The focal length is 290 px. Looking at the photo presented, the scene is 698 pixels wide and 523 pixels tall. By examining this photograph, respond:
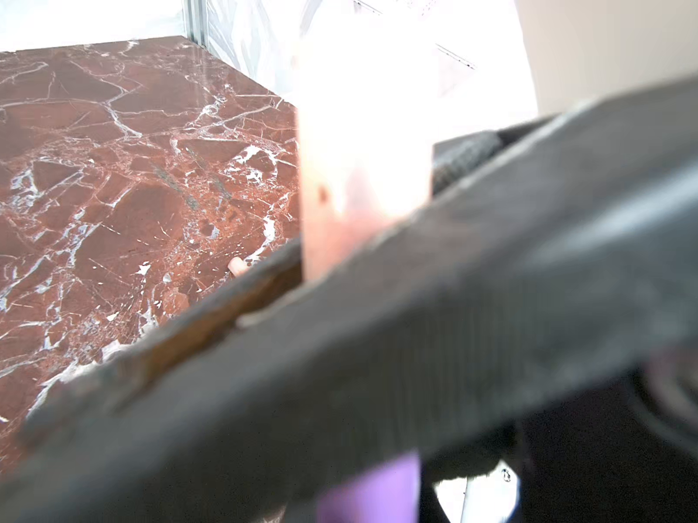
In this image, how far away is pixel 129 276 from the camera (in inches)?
11.47

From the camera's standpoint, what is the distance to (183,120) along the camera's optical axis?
17.99 inches

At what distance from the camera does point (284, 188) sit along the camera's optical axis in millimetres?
429

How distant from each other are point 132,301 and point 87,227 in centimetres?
9.7

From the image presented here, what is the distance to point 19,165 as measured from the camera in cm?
33.2

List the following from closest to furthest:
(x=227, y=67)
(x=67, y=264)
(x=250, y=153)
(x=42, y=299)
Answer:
1. (x=42, y=299)
2. (x=67, y=264)
3. (x=250, y=153)
4. (x=227, y=67)

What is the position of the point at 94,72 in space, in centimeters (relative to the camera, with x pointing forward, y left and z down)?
(46.6, 37.9, -26.6)

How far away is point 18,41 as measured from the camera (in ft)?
1.532

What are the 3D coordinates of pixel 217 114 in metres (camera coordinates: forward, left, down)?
(0.491, 0.211, -0.224)

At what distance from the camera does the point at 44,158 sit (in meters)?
0.347

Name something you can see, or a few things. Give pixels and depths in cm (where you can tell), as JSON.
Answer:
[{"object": "translucent cap", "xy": [363, 158]}, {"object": "purple pen", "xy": [371, 494], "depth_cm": 5.5}]

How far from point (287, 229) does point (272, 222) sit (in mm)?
21

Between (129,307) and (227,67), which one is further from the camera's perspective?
(227,67)

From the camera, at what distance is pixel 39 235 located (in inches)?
11.51

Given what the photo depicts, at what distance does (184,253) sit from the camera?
1.055 feet

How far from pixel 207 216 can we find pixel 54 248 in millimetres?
132

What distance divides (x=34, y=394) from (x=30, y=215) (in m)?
0.173

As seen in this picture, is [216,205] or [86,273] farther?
[216,205]
